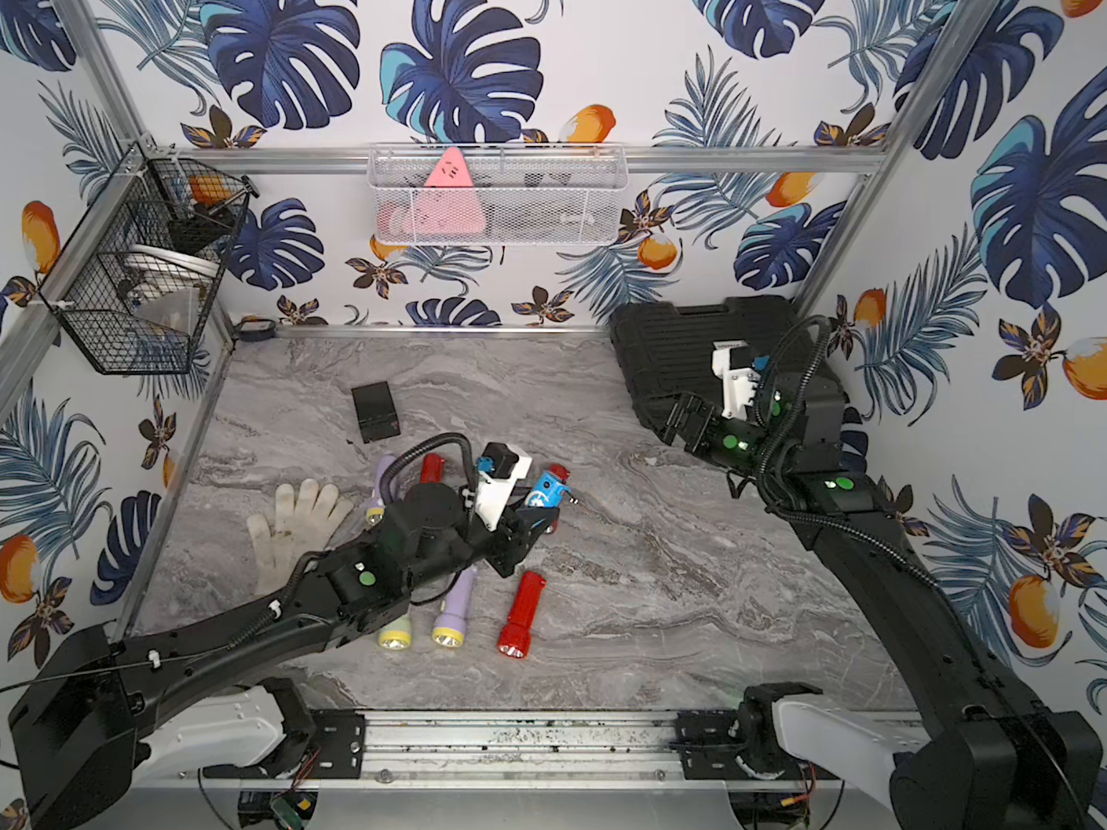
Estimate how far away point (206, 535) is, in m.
0.957
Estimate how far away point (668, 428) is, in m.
0.685
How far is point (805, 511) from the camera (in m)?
0.565
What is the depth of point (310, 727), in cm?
66.9
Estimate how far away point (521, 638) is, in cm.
82.2
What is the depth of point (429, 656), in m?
0.838
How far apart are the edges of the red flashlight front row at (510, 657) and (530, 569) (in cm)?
12.6
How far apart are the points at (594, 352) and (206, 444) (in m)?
0.774
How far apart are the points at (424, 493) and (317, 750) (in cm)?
42.5
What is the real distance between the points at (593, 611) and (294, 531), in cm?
48.9
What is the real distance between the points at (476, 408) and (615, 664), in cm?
49.9
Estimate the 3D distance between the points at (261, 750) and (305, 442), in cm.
54.7
